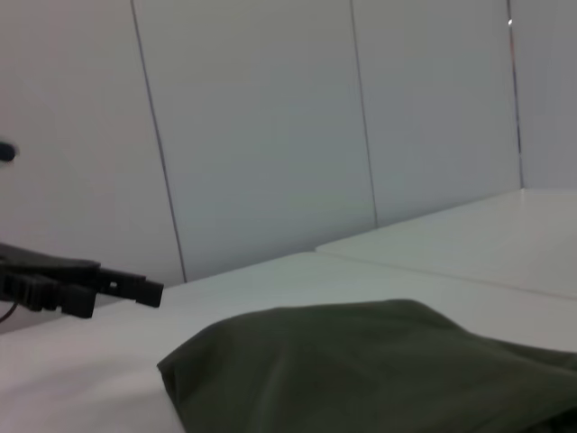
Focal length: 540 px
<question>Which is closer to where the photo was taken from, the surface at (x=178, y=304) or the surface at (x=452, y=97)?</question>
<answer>surface at (x=178, y=304)</answer>
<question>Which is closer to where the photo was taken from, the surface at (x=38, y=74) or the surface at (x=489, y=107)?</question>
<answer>surface at (x=38, y=74)</answer>
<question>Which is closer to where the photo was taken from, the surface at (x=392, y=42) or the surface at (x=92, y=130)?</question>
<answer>surface at (x=92, y=130)</answer>
